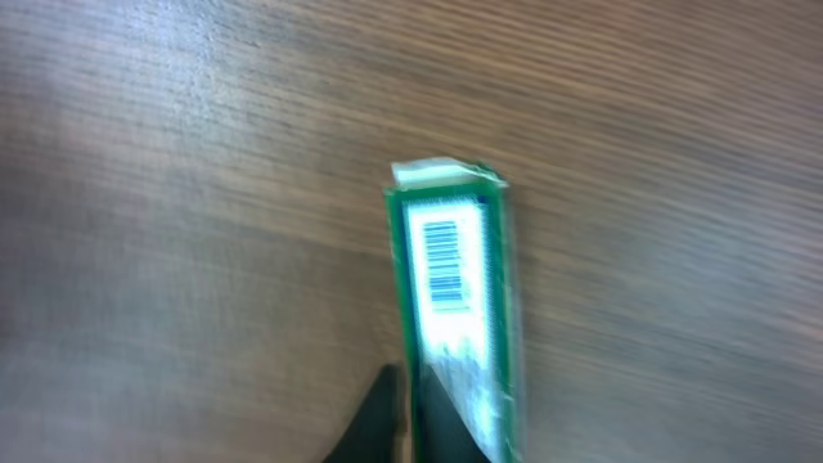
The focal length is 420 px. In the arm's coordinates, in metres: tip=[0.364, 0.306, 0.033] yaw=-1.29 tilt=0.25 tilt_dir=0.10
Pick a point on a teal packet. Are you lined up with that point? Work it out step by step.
Teal packet: at (450, 216)
Going straight down, the gripper lands at: (402, 313)
Offset right in the picture ~ 0.011 m
Offset up in the picture ~ 0.037 m
Picture right, in the arm's axes = (cos(yaw), sin(yaw)) = (cos(-1.29), sin(-1.29)) = (0.277, -0.961)
Picture up, in the arm's axes = (-sin(yaw), cos(yaw)) = (0.961, 0.277)
Move = offset right * picture right + offset up * picture up = 0.011 * (0.277, -0.961) + 0.037 * (0.961, 0.277) = (0.039, 0.000) m
Target = tip + move = (0.364, 0.306) + (0.039, 0.000) = (0.403, 0.306) m
Length of the move = sqrt(0.039**2 + 0.000**2) = 0.039 m
Lined up (within 0.02 m)? 0.039 >= 0.02, so no
